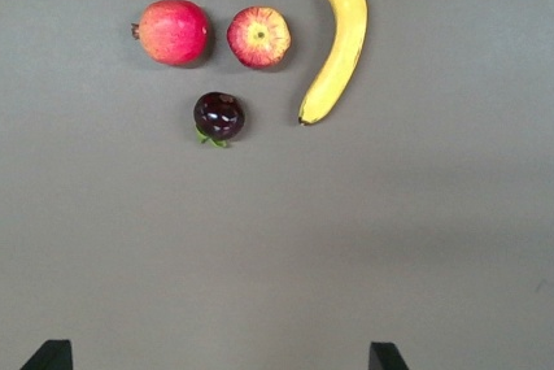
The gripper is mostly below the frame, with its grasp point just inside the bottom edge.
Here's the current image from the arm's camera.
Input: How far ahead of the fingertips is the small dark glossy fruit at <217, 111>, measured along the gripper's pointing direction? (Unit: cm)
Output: 43.2
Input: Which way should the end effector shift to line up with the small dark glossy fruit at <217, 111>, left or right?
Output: left
